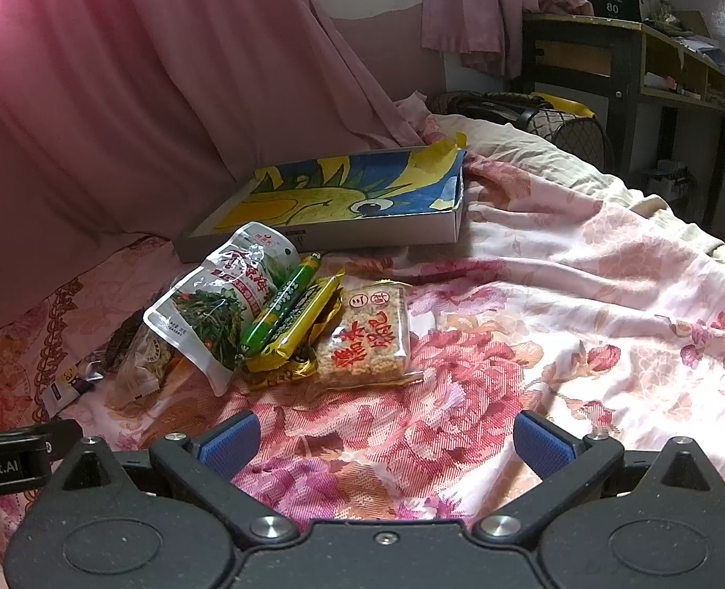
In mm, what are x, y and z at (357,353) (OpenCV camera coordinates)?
(-4, 44, 290)

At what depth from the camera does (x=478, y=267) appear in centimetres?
37.0

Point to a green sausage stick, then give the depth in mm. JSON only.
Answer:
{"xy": [277, 303], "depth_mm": 313}

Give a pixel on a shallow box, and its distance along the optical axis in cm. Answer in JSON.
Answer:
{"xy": [382, 230], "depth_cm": 38.6}

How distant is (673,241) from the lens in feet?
0.983

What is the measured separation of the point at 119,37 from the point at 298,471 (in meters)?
0.670

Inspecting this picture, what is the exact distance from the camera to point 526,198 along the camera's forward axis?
42.6cm

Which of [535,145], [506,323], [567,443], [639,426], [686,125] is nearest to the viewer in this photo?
[567,443]

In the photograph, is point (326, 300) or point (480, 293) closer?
point (326, 300)

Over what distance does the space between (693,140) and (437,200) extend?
5.508 ft

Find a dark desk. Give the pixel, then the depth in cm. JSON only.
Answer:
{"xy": [618, 64], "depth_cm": 56.2}

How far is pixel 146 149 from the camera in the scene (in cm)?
53.9

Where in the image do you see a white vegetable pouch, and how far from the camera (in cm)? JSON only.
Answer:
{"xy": [224, 298], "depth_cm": 28.9}

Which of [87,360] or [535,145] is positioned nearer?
[87,360]

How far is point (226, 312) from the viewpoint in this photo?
0.286 meters

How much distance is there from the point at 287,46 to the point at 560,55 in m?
0.617

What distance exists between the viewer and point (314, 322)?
312 millimetres

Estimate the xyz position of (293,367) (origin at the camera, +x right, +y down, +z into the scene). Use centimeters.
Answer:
(-5.2, 5.4, 28.4)

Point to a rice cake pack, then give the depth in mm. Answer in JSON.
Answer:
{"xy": [366, 341], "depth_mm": 298}

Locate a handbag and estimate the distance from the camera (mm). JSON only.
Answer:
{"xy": [555, 114], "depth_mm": 549}

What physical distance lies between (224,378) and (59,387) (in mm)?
197

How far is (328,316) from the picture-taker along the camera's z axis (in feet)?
1.050

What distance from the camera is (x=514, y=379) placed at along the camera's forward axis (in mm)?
251
